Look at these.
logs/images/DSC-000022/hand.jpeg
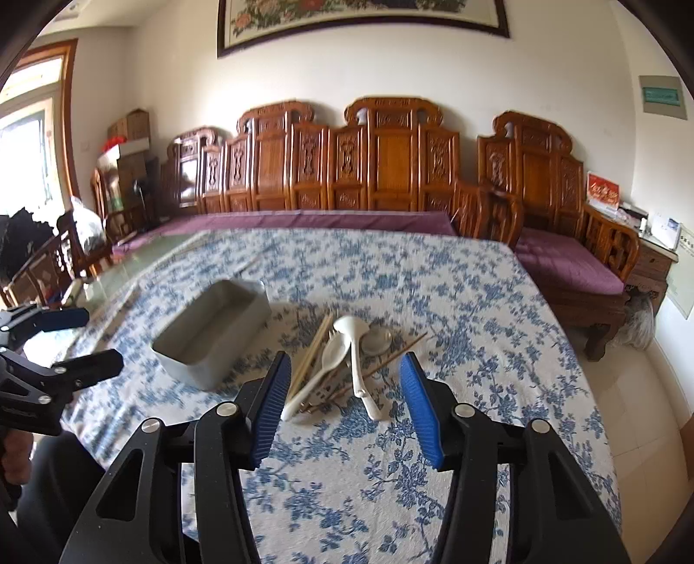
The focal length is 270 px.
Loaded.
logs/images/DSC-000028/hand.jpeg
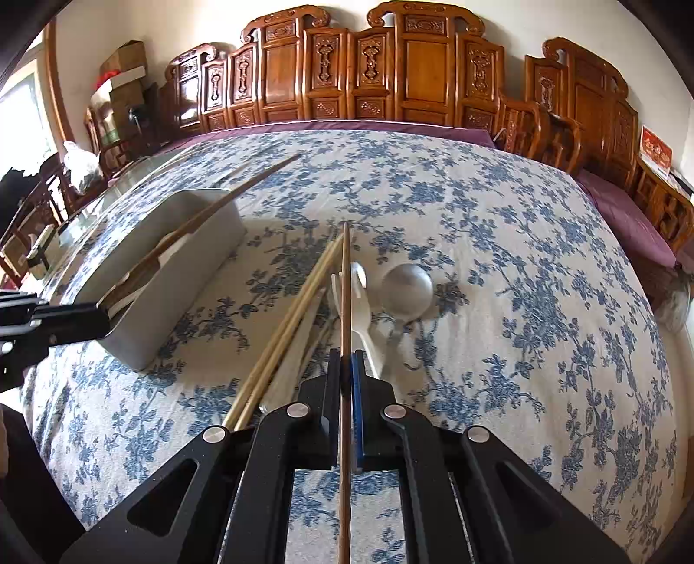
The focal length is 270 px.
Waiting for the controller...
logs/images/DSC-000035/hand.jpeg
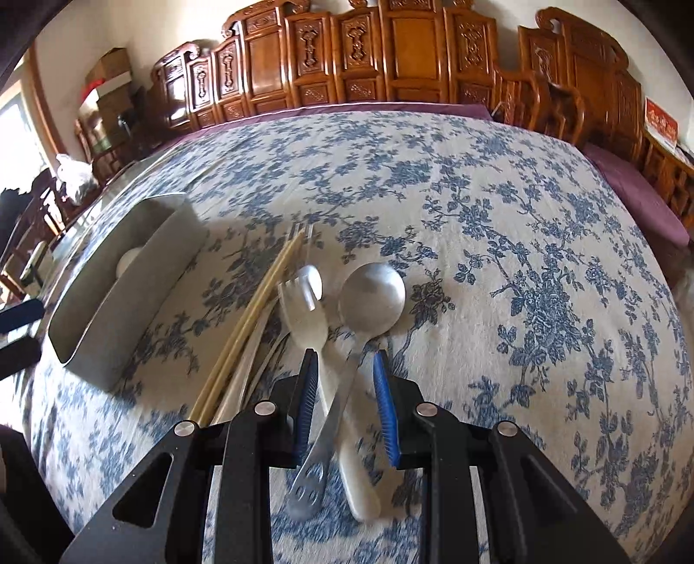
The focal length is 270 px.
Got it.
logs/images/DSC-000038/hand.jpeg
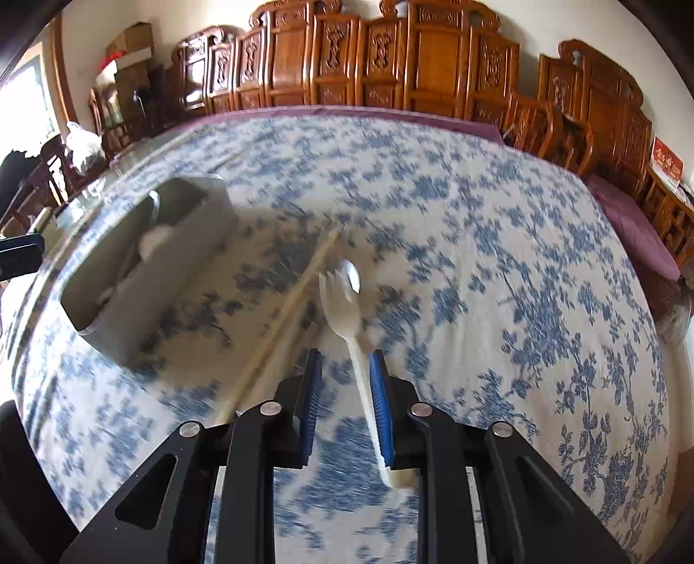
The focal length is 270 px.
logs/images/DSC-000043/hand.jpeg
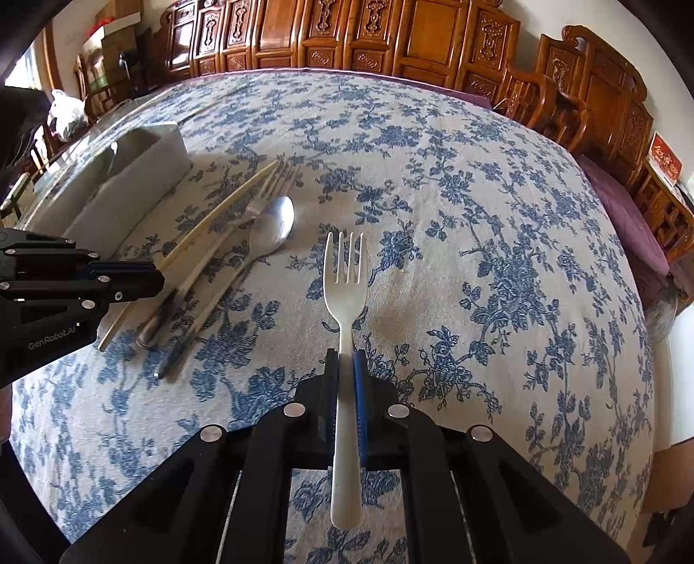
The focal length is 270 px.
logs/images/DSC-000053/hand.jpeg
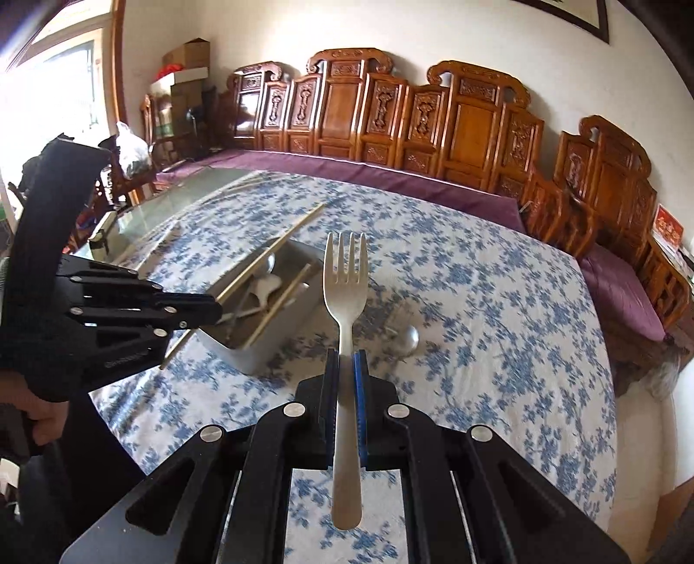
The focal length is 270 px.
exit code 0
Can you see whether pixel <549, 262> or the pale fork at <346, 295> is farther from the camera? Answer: Of pixel <549, 262> and the pale fork at <346, 295>, the camera is farther from pixel <549, 262>.
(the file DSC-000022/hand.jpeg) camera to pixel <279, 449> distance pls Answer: The depth at pixel <279, 449> is 255 millimetres.
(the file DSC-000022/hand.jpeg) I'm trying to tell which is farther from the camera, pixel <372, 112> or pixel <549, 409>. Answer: Of the two, pixel <372, 112> and pixel <549, 409>, the farther is pixel <372, 112>.
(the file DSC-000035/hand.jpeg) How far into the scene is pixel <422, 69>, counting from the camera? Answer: The camera sees pixel <422, 69> at a depth of 767 millimetres.
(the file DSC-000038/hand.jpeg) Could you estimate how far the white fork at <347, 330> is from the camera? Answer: Measured from the camera, the white fork at <347, 330> is 189 millimetres away.
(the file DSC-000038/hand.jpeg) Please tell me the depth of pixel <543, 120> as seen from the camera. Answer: In camera coordinates, pixel <543, 120> has a depth of 469 millimetres.
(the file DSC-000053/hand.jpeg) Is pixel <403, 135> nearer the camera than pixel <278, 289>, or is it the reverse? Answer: In the depth comparison of pixel <403, 135> and pixel <278, 289>, the closer one is pixel <278, 289>.
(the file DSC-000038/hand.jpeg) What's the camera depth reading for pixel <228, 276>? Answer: The image puts pixel <228, 276> at a depth of 226 millimetres.
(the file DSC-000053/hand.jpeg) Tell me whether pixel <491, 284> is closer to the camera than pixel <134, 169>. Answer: yes
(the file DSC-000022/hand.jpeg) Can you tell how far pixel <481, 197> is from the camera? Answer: The estimated depth of pixel <481, 197> from the camera is 741 millimetres.
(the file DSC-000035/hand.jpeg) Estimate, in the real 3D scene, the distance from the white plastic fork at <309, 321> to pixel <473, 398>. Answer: From the white plastic fork at <309, 321> to pixel <473, 398> it is 111 millimetres.
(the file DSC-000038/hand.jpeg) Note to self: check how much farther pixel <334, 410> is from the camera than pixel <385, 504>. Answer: Measured from the camera, pixel <334, 410> sits behind pixel <385, 504> by 38 millimetres.
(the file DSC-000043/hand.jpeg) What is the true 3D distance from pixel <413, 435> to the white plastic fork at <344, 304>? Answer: The estimated distance from the white plastic fork at <344, 304> to pixel <413, 435> is 85 millimetres.
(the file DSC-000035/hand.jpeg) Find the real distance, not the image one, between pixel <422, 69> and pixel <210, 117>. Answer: The distance separating pixel <422, 69> and pixel <210, 117> is roughly 1159 millimetres.
